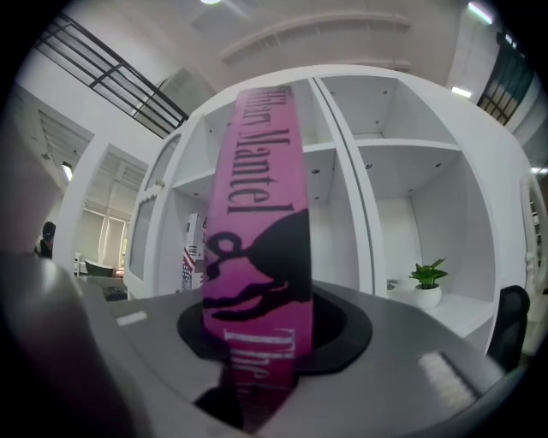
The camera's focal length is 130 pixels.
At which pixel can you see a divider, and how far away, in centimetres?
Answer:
[347, 189], 15.6 cm
